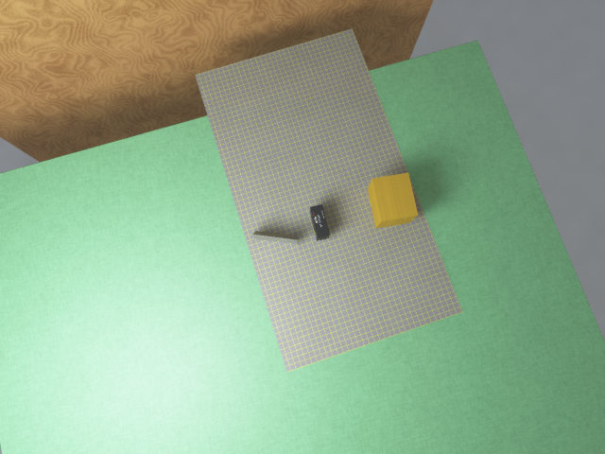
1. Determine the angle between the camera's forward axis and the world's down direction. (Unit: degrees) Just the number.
12
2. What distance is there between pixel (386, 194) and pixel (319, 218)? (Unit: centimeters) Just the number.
14
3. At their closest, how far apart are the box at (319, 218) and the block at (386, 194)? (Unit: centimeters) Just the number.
10
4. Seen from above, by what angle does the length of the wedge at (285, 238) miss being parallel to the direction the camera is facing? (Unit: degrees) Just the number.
84
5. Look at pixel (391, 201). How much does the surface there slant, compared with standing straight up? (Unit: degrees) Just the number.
90
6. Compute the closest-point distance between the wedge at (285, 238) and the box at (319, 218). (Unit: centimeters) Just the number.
3
